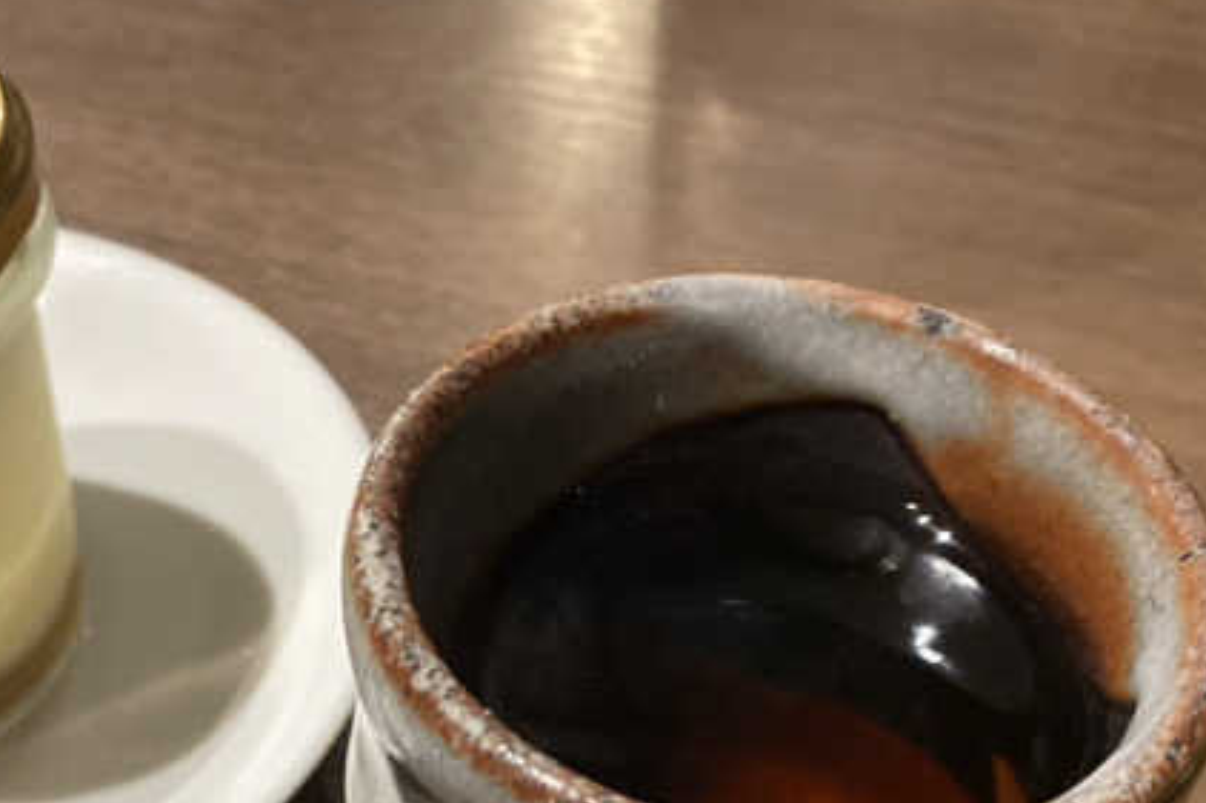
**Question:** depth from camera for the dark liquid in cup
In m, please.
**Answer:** 0.248 m

